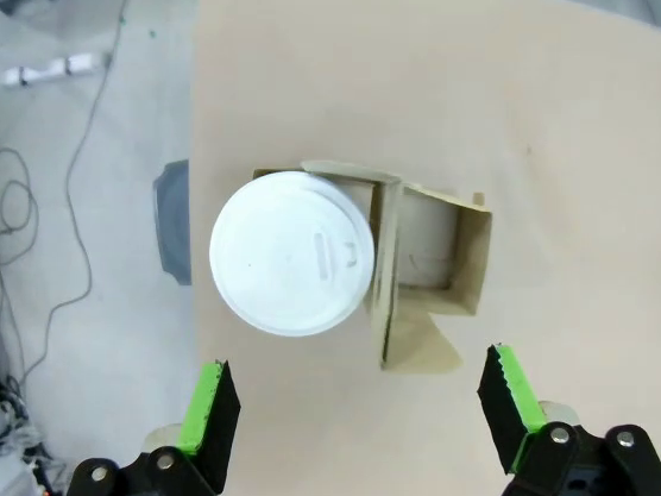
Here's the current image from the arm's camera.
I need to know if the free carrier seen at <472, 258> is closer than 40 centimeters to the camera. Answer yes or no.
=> Yes
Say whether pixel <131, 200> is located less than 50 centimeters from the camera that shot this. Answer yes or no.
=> No
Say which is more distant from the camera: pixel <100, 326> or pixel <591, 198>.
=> Pixel <100, 326>
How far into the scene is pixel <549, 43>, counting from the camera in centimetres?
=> 36.4 centimeters
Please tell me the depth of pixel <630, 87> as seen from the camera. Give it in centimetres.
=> 36.5 centimeters
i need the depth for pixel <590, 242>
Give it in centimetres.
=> 38.5 centimeters
